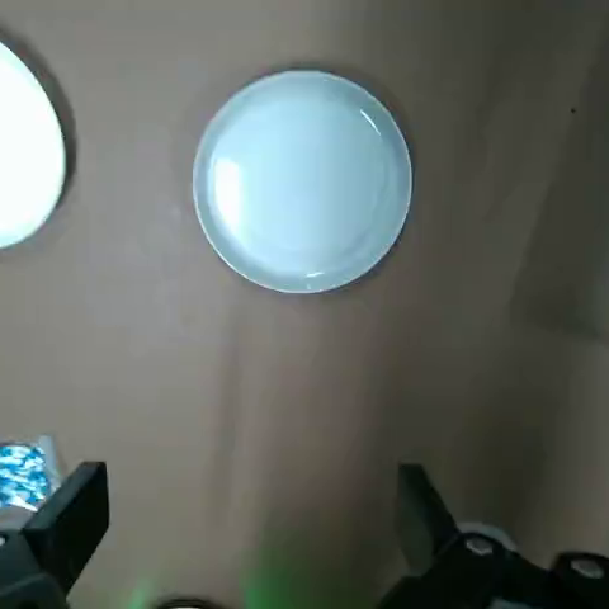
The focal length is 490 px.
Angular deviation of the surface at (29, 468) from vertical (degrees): 87
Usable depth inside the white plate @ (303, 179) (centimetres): 1.4
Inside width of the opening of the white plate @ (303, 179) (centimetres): 17.4
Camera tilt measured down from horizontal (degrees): 68
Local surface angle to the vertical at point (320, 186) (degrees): 90
